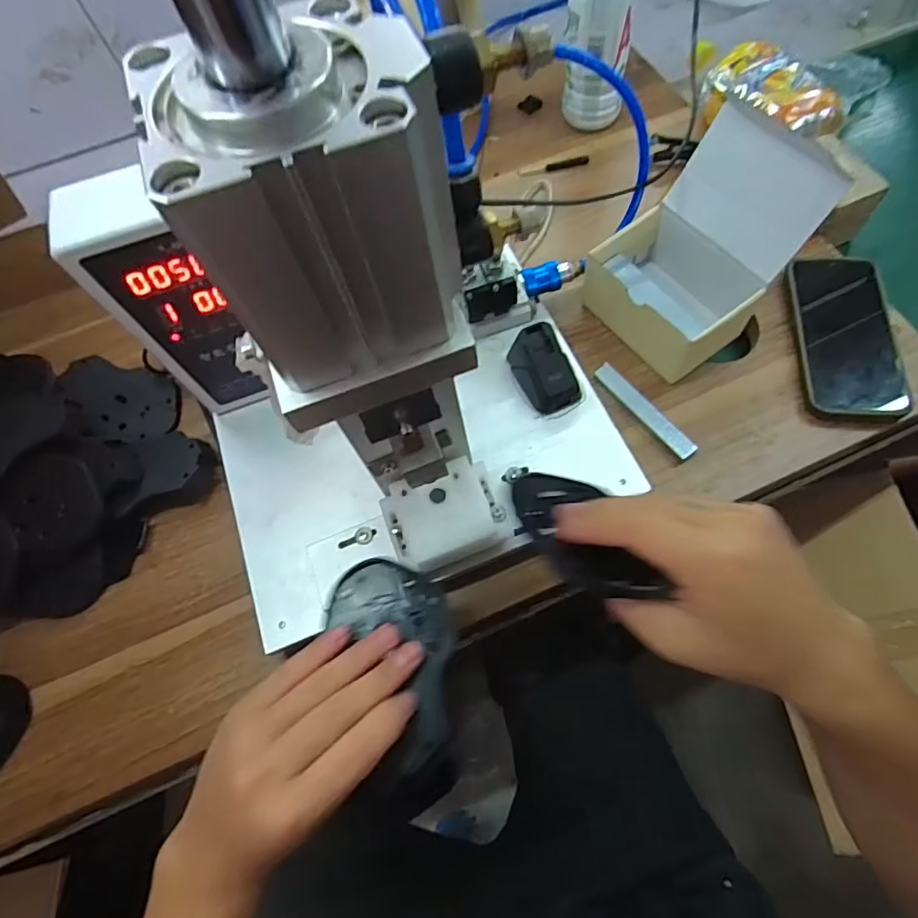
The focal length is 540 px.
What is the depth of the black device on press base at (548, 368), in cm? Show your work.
Opposite edges: (521, 329), (562, 410)
Real size ≈ 7.3 cm
Size in pixels = √((562 - 521)² + (410 - 329)²) = 91 px
Depth = focal length × real size / size in pixels = 540 × 7.3 / 91 = 43.3 cm
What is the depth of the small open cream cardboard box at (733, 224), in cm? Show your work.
Opposite edges: (814, 138), (626, 345)
Real size ≈ 22.8 cm
Size in pixels = √((814 - 626)² + (345 - 138)²) = 280 px
Depth = focal length × real size / size in pixels = 540 × 22.8 / 280 = 44.0 cm
